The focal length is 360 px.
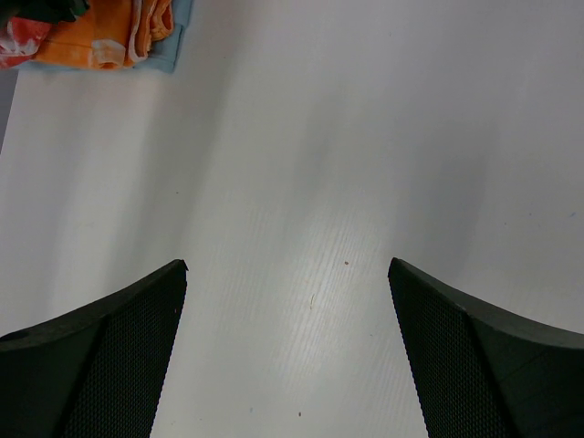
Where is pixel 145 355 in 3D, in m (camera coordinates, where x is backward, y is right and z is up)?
(-0.109, -0.045, -0.042)

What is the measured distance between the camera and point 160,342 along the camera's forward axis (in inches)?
4.76

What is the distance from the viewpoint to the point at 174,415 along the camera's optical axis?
357 mm

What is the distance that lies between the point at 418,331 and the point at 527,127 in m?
0.199

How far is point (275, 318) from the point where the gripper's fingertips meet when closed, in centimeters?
17.9

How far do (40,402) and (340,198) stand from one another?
0.252 metres

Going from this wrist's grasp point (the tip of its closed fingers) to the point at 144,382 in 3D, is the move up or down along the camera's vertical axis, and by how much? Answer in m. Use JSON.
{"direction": "down", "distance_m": 0.029}

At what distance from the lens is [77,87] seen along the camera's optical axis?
447mm

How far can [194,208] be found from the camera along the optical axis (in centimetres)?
35.9

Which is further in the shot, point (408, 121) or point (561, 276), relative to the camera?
point (408, 121)

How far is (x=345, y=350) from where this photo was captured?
0.942 feet

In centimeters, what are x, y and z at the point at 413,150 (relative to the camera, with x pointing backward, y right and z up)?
(-27.3, 9.5, 5.3)

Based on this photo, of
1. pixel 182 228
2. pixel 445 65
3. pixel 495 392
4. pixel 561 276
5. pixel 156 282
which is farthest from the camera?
pixel 182 228

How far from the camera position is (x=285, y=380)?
308mm

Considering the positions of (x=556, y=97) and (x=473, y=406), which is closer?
(x=473, y=406)

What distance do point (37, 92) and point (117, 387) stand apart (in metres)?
0.539

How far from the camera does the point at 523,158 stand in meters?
0.242

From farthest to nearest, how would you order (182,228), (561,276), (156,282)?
(182,228) > (561,276) > (156,282)

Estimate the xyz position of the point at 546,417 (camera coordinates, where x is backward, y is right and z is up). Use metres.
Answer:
(-0.062, 0.045, -0.035)

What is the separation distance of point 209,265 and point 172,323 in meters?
0.218

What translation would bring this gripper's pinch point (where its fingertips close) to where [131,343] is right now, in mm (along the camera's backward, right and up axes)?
(49, -43, -14)

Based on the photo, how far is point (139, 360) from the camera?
10.5 cm

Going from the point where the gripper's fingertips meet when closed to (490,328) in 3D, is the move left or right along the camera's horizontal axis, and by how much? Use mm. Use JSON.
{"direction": "right", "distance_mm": 46}

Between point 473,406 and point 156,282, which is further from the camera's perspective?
point 156,282

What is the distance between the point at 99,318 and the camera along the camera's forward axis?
88 millimetres

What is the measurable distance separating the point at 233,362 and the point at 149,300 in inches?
9.60

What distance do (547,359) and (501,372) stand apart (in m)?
0.015
